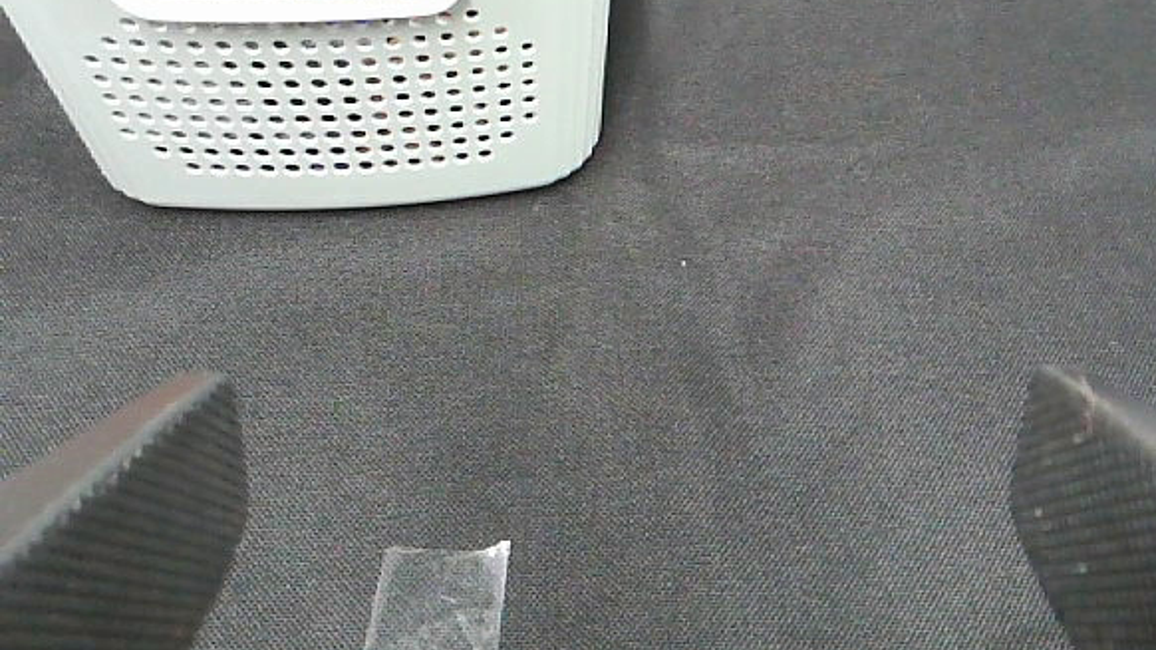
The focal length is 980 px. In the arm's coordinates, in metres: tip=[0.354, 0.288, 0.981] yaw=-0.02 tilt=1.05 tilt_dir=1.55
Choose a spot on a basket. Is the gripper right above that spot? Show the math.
Basket: pixel (356, 90)
Going straight down, the gripper lands: below the picture
Offset right in the picture ≈ -0.102 m
Offset up in the picture ≈ 0.222 m
Picture right, in the arm's axes = (cos(yaw), sin(yaw)) = (cos(-0.02), sin(-0.02)) = (1.000, -0.020)
Picture up, in the arm's axes = (-sin(yaw), cos(yaw)) = (0.020, 1.000)
Move = offset right * picture right + offset up * picture up = -0.102 * (1.000, -0.020) + 0.222 * (0.020, 1.000) = (-0.098, 0.224) m
Goal = tip + move = (0.354, 0.288) + (-0.098, 0.224) = (0.256, 0.512) m
Distance to move = sqrt((-0.098)^2 + 0.224^2) = 0.244 m
Lined up (within 0.02 m)? 0.244 >= 0.02, so no
